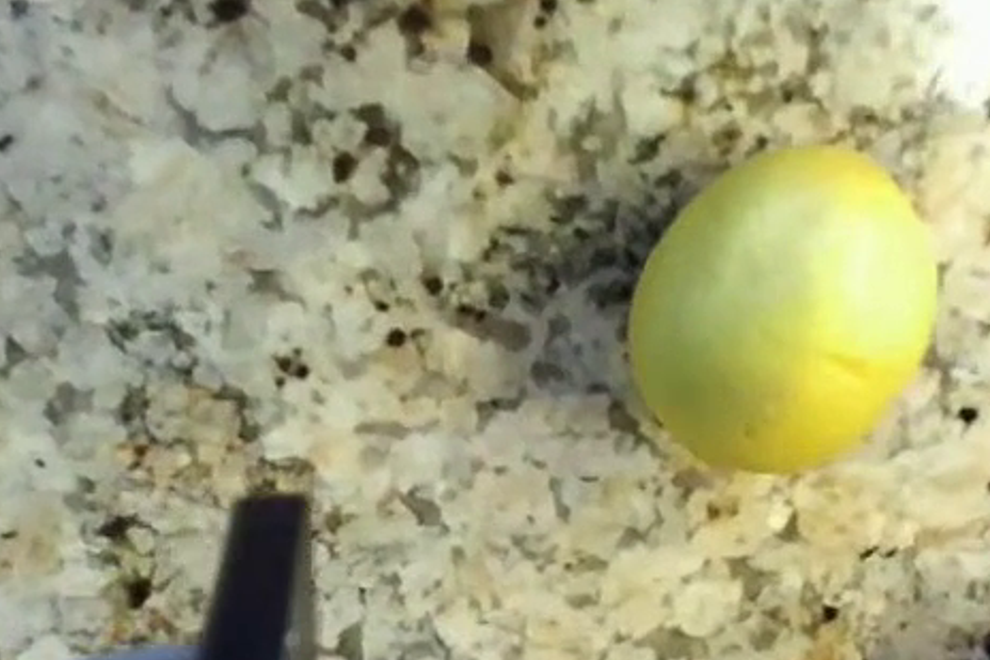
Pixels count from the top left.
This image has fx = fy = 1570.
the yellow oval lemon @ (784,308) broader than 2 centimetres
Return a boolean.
True
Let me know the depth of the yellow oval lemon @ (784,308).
301 millimetres
